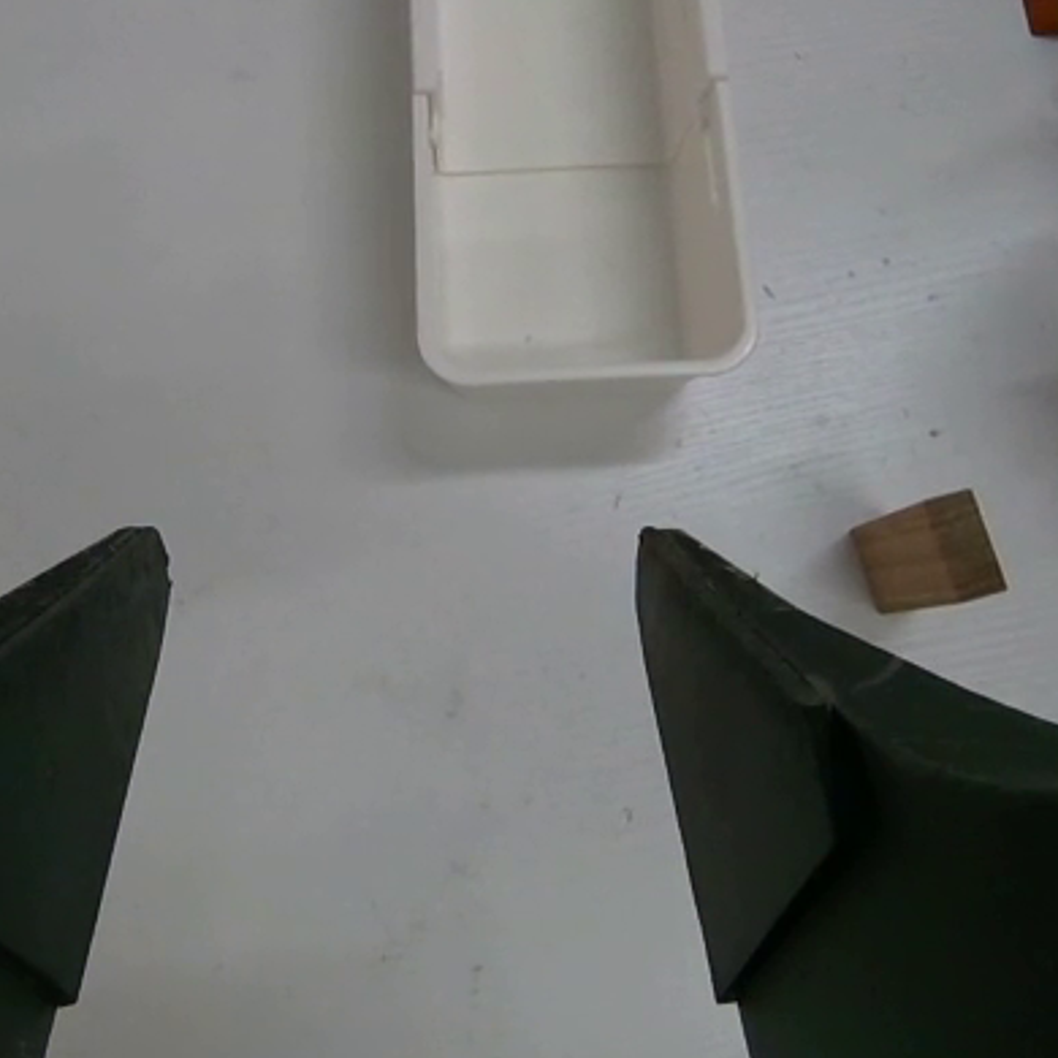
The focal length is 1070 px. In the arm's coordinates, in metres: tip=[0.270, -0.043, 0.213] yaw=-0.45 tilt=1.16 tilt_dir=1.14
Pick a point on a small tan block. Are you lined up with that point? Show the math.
Small tan block: at (929, 554)
Where the gripper would land if it went straight down: (440, 652)
Gap right in the image ≈ 0.140 m
Gap up in the image ≈ 0.023 m
Image right, in the arm's axes = (cos(yaw), sin(yaw)) = (cos(-0.45), sin(-0.45)) = (0.900, -0.435)
Image up, in the arm's axes = (-sin(yaw), cos(yaw)) = (0.435, 0.900)
Move = gap right × image right + gap up × image up = 0.140 × (0.900, -0.435) + 0.023 × (0.435, 0.900) = (0.136, -0.040) m
Target = tip + move = (0.270, -0.043) + (0.136, -0.040) = (0.406, -0.083) m
Distance to move = √(0.136² + (-0.040)²) = 0.142 m
Lined up (within 0.02 m)? 0.142 ≥ 0.02, so no
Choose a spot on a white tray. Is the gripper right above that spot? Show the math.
White tray: at (573, 191)
Where the gripper would land if it went straight down: (440, 652)
Gap right in the image ≈ 0.049 m
Gap up in the image ≈ 0.161 m
Image right, in the arm's axes = (cos(yaw), sin(yaw)) = (cos(-0.45), sin(-0.45)) = (0.900, -0.435)
Image up, in the arm's axes = (-sin(yaw), cos(yaw)) = (0.435, 0.900)
Move = gap right × image right + gap up × image up = 0.049 × (0.900, -0.435) + 0.161 × (0.435, 0.900) = (0.114, 0.124) m
Target = tip + move = (0.270, -0.043) + (0.114, 0.124) = (0.384, 0.081) m
Distance to move = √(0.114² + 0.124²) = 0.168 m
Lined up (within 0.02 m)? 0.168 ≥ 0.02, so no
